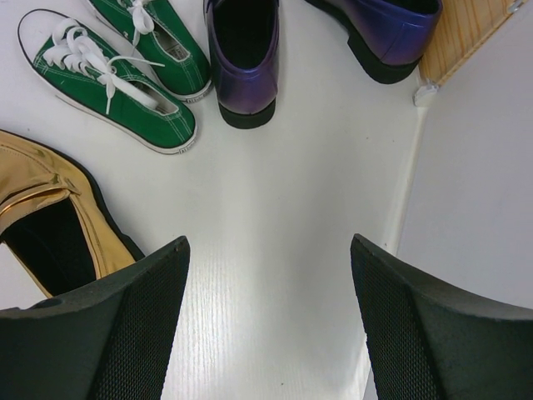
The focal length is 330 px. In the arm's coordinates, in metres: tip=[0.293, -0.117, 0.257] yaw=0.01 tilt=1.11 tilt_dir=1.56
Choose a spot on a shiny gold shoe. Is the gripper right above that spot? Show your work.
Shiny gold shoe: pixel (58, 227)
Going straight down, the gripper lands at: (259, 264)
Error right in the image ~ -0.223 m
Error up in the image ~ 0.038 m
Image right, in the arm's axes = (cos(yaw), sin(yaw)) = (cos(0.01), sin(0.01)) = (1.000, 0.010)
Image up, in the arm's axes = (-sin(yaw), cos(yaw)) = (-0.010, 1.000)
Move = error right * image right + error up * image up = -0.223 * (1.000, 0.010) + 0.038 * (-0.010, 1.000) = (-0.223, 0.036) m
Target = tip + move = (0.293, -0.117) + (-0.223, 0.036) = (0.070, -0.081) m
Distance to move = sqrt((-0.223)**2 + 0.036**2) = 0.226 m
Lined up (within 0.02 m)? 0.226 >= 0.02, so no
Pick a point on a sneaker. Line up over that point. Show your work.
Sneaker: pixel (93, 78)
Going straight down, the gripper lands at: (259, 264)
Error right in the image ~ -0.189 m
Error up in the image ~ 0.201 m
Image right, in the arm's axes = (cos(yaw), sin(yaw)) = (cos(0.01), sin(0.01)) = (1.000, 0.010)
Image up, in the arm's axes = (-sin(yaw), cos(yaw)) = (-0.010, 1.000)
Move = error right * image right + error up * image up = -0.189 * (1.000, 0.010) + 0.201 * (-0.010, 1.000) = (-0.191, 0.199) m
Target = tip + move = (0.293, -0.117) + (-0.191, 0.199) = (0.102, 0.082) m
Distance to move = sqrt((-0.191)**2 + 0.199**2) = 0.276 m
Lined up before the move (within 0.02 m)? 0.276 >= 0.02, so no
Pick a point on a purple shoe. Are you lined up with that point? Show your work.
Purple shoe: pixel (243, 27)
Going straight down, the gripper lands at: (259, 264)
Error right in the image ~ -0.022 m
Error up in the image ~ 0.265 m
Image right, in the arm's axes = (cos(yaw), sin(yaw)) = (cos(0.01), sin(0.01)) = (1.000, 0.010)
Image up, in the arm's axes = (-sin(yaw), cos(yaw)) = (-0.010, 1.000)
Move = error right * image right + error up * image up = -0.022 * (1.000, 0.010) + 0.265 * (-0.010, 1.000) = (-0.025, 0.265) m
Target = tip + move = (0.293, -0.117) + (-0.025, 0.265) = (0.268, 0.148) m
Distance to move = sqrt((-0.025)**2 + 0.265**2) = 0.266 m
Lined up (within 0.02 m)? 0.266 >= 0.02, so no
